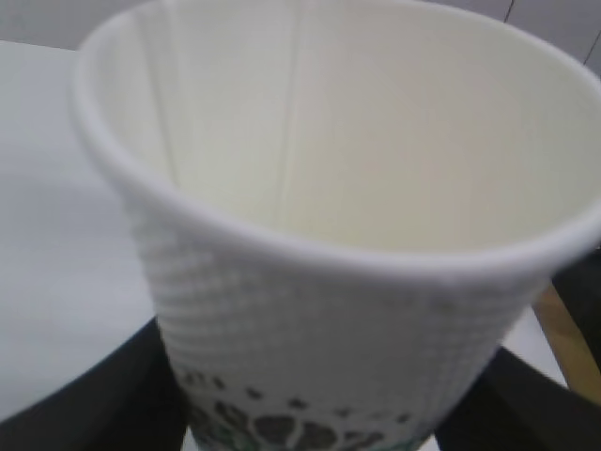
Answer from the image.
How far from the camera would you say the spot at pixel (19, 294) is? 7.8 in
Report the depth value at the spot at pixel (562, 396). 2.6 in
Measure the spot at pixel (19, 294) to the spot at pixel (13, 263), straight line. 0.7 in
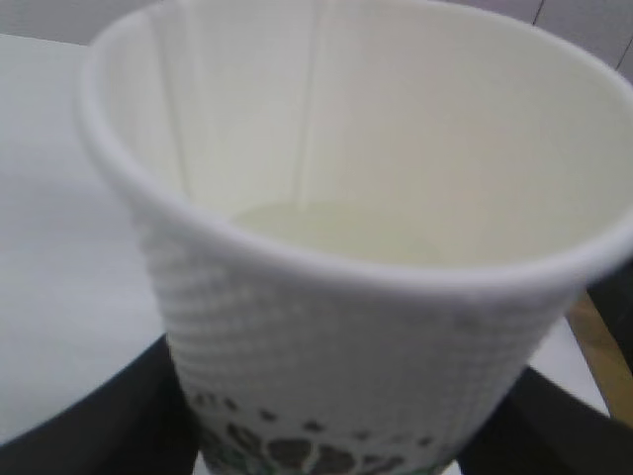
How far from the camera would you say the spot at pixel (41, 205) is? 9.4 in
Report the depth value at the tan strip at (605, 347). 7.4 in
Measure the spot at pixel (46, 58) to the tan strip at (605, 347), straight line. 14.4 in
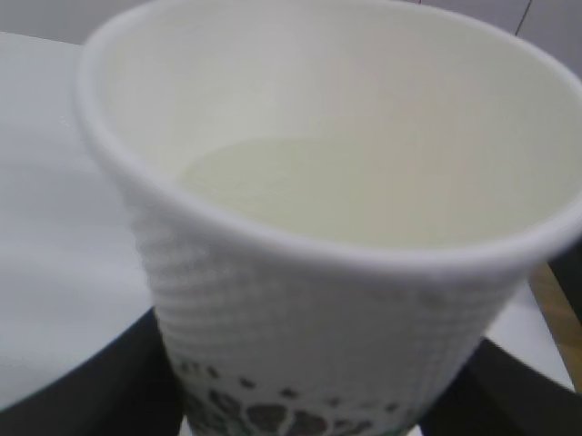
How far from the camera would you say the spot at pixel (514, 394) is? 2.7 in
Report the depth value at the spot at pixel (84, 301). 7.9 in
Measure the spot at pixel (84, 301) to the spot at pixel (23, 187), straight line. 3.4 in
